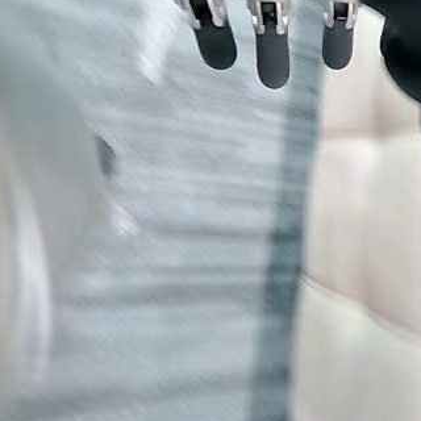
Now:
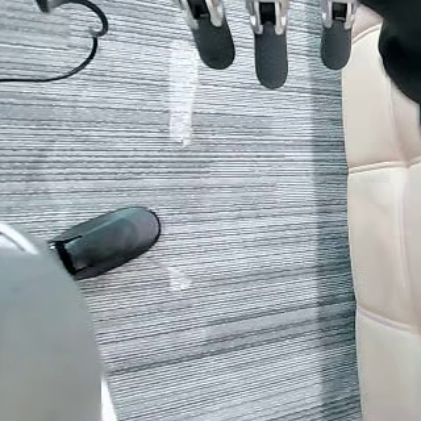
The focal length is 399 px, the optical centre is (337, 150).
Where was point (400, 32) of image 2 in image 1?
on the gripper
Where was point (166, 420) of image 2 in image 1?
[87, 362]
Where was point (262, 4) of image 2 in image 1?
on the gripper
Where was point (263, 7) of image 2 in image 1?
on the gripper
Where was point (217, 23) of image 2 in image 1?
on the gripper
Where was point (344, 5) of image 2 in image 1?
on the gripper
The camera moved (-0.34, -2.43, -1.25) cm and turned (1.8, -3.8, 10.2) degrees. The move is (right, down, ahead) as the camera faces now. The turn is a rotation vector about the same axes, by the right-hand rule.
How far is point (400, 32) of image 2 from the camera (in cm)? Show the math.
Same point in image 1: it moves with the camera, so can't triangulate
Depth by eye ≈ 6.2 cm
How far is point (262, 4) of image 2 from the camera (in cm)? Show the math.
Same point in image 1: it moves with the camera, so can't triangulate
Depth by eye ≈ 15.1 cm
